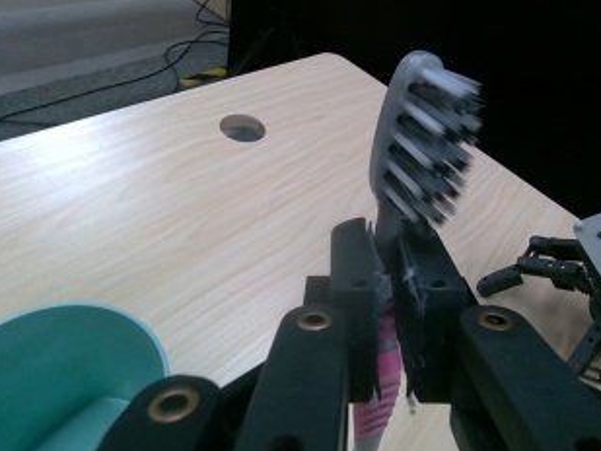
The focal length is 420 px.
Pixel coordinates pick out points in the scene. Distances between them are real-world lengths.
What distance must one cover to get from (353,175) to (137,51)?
1.561m

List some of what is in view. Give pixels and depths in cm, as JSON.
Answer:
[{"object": "teal cup", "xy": [45, 378], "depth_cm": 22.2}, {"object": "toothbrush", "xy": [423, 140], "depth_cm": 8.2}]

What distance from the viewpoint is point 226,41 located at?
1908mm

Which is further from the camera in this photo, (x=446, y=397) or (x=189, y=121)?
(x=189, y=121)

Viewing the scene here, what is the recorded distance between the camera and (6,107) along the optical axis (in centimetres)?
133.8

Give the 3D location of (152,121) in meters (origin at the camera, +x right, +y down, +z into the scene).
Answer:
(-0.150, -0.107, 0.448)

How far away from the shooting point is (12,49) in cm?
145.7

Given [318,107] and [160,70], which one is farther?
[160,70]

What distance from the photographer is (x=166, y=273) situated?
33.6 centimetres

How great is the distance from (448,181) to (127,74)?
5.642ft

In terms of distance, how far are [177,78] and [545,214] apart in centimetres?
147.8

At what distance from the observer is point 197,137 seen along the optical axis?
44.7cm

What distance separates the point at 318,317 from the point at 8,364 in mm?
189

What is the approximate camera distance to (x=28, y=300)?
30.1 centimetres

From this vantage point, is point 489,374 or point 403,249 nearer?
point 489,374

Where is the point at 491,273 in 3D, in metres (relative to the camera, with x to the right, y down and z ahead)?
(0.191, 0.048, 0.406)

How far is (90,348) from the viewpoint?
0.732ft

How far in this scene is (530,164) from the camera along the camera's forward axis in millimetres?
895
